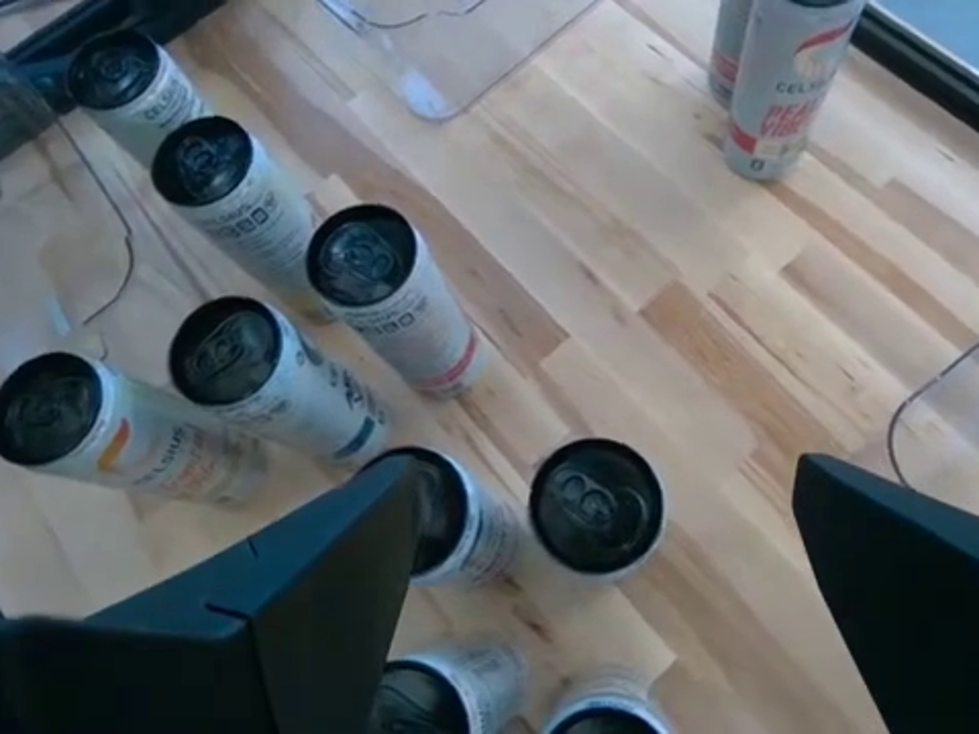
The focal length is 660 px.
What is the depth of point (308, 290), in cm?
42.9
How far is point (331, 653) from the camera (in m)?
0.073
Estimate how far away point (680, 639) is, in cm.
38.8
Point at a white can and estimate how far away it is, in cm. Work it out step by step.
Location: (217, 176)
Edges: (227, 252), (288, 186)
Apparent span = √((288 - 227)² + (252 - 186)²) = 90 px
Actual span ≈ 5.0 cm
Distance from the camera = focal length · actual span / apparent span = 660 · 5.0 / 90 = 36.7 cm
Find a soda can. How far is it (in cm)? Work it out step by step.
Location: (251, 370)
Edges: (256, 432), (307, 339)
Apparent span = √((307 - 256)² + (432 - 339)²) = 106 px
Actual span ≈ 5.2 cm
Distance from the camera = focal length · actual span / apparent span = 660 · 5.2 / 106 = 32.4 cm
